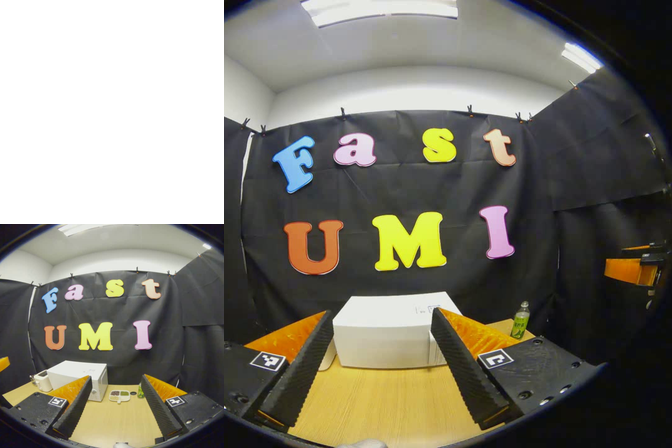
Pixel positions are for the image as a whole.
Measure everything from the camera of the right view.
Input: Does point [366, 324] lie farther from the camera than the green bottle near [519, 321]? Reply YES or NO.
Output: NO
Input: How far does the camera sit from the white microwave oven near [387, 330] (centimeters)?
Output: 47.4 cm
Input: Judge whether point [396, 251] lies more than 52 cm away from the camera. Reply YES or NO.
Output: YES
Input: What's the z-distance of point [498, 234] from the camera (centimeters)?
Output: 104.9 cm
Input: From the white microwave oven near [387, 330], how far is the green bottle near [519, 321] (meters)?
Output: 0.504 m
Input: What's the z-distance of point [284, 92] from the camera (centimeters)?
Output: 86.1 cm
